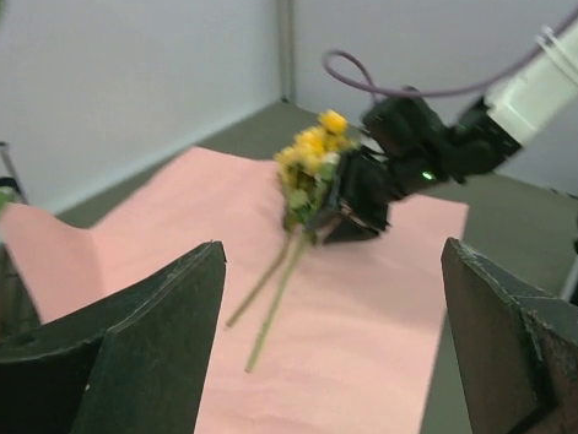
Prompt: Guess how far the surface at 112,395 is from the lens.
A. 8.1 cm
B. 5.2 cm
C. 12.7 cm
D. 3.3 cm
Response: A.

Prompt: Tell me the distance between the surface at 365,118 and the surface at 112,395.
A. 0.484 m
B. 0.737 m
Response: A.

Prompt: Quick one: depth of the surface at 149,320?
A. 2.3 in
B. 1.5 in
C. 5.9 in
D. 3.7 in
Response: D.

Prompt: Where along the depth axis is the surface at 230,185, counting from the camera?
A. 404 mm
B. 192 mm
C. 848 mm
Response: C.

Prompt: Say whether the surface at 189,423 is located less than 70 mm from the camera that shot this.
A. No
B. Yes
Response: A.

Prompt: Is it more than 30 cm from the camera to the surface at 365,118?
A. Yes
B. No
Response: A.

